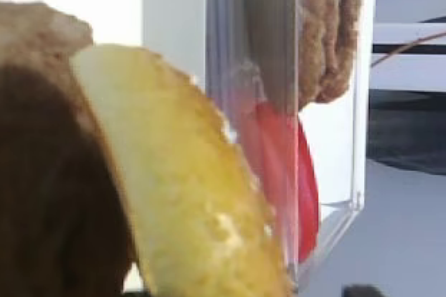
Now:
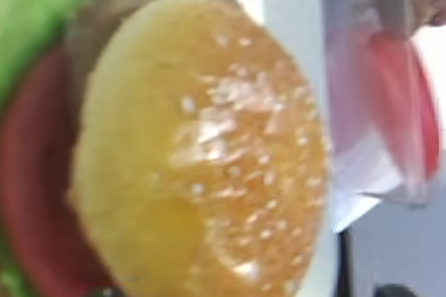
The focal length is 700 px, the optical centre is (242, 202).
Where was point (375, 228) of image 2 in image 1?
hidden
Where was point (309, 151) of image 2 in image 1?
hidden
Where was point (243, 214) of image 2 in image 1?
out of view
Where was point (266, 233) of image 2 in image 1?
out of view
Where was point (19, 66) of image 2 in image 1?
out of view
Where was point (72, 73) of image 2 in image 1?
out of view
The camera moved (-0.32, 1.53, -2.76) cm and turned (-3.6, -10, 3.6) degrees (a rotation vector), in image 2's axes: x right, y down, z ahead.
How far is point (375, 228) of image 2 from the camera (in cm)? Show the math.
Same point in image 1: hidden, so can't triangulate
Depth by eye ≈ 207.1 cm
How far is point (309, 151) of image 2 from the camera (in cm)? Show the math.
Same point in image 1: hidden, so can't triangulate
Depth by eye ≈ 19.1 cm
